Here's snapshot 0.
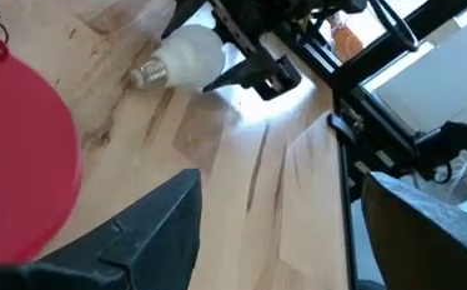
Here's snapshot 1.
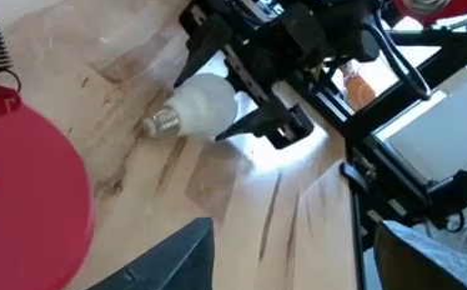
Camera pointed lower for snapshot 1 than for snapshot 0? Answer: no
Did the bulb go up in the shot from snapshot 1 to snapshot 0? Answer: yes
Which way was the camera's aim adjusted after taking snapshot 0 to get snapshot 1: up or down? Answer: up
